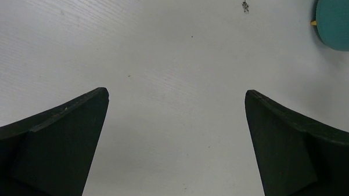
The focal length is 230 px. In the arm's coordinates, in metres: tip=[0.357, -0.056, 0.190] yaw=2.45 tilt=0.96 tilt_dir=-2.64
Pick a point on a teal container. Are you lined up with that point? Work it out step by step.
Teal container: at (348, 11)
Going straight down, the gripper lands at: (118, 78)
Gap right in the image ≈ 0.368 m
Gap up in the image ≈ 0.110 m
Image right, in the arm's axes = (cos(yaw), sin(yaw)) = (cos(2.45), sin(2.45)) = (-0.770, 0.638)
Image up, in the arm's axes = (-sin(yaw), cos(yaw)) = (-0.638, -0.770)
Move = gap right × image right + gap up × image up = 0.368 × (-0.770, 0.638) + 0.110 × (-0.638, -0.770) = (-0.354, 0.150) m
Target = tip + move = (0.357, -0.056) + (-0.354, 0.150) = (0.003, 0.094) m
Length of the move = √((-0.354)² + 0.150²) = 0.384 m
Lined up (within 0.02 m)? 0.384 ≥ 0.02, so no
